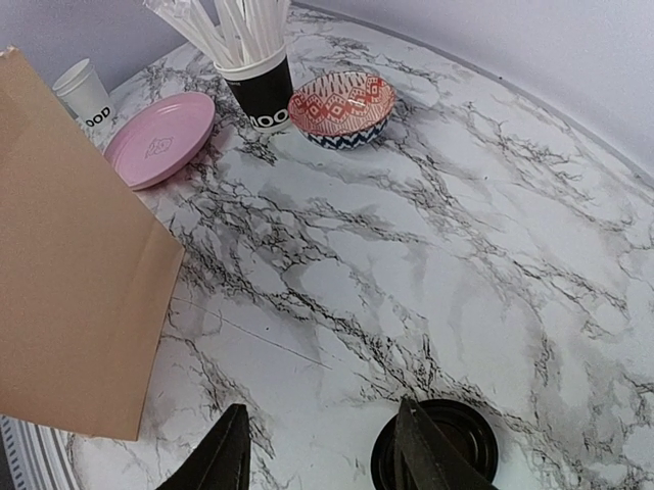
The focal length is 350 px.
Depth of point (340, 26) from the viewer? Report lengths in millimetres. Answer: 581 mm
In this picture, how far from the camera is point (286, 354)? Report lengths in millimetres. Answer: 284 mm
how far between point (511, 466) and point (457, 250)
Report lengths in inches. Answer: 7.5 in
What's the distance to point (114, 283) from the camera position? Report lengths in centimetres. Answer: 25.7 cm
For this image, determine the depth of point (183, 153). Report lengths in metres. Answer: 0.410 m
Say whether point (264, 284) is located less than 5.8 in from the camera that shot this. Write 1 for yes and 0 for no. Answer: 0
